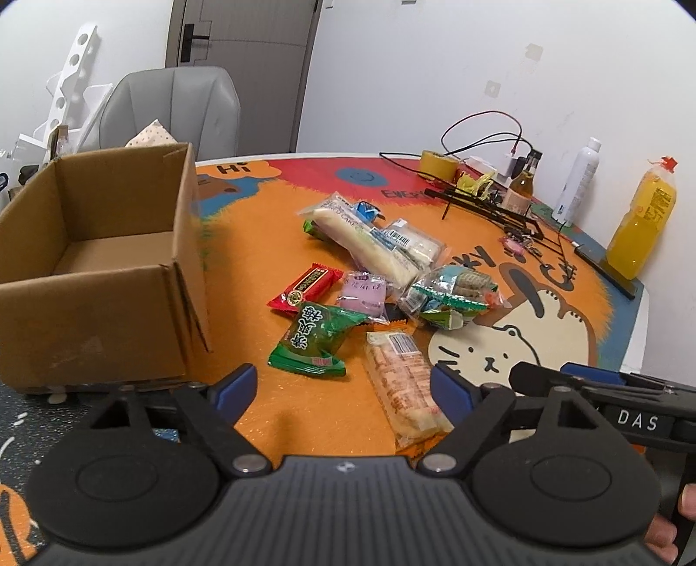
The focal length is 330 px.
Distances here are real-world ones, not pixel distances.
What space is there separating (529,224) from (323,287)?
48.6 cm

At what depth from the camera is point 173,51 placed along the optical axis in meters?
1.212

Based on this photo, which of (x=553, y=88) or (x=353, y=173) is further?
(x=553, y=88)

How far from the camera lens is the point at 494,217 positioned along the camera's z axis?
50.8cm

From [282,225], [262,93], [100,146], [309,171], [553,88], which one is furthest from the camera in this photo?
[262,93]

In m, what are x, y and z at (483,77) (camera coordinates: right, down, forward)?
(0.454, -0.699, 0.817)

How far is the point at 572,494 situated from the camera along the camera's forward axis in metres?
0.041

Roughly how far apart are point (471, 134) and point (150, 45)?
1.671 meters

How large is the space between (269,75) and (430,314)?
196.7 cm

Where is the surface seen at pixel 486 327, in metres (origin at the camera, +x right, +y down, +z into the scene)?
(0.140, 0.035, 0.296)

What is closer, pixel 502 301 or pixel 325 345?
pixel 325 345

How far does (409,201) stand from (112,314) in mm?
457

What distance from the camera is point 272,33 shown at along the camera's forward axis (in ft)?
4.680

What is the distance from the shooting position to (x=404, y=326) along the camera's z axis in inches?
10.14

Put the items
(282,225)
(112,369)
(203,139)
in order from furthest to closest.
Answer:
(203,139) > (282,225) > (112,369)

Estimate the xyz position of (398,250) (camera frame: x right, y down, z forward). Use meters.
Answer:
(0.054, -0.040, 0.319)

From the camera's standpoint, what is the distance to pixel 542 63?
631 mm

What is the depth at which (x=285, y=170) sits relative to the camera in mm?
513

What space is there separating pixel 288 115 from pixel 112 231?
75.89 inches

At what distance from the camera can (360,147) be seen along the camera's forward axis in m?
1.457

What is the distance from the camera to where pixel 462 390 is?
11.1cm

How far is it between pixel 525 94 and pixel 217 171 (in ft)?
2.870

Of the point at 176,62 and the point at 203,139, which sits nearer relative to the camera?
the point at 203,139
